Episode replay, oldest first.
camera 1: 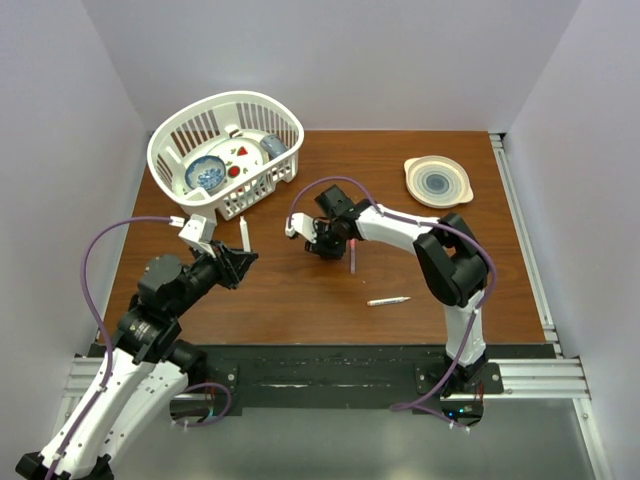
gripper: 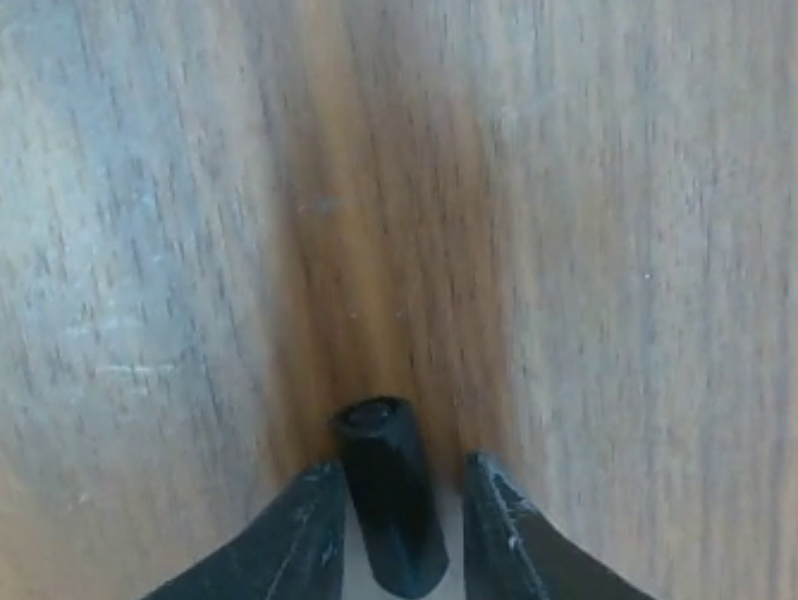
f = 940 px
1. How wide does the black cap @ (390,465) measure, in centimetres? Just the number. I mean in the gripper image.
1.3
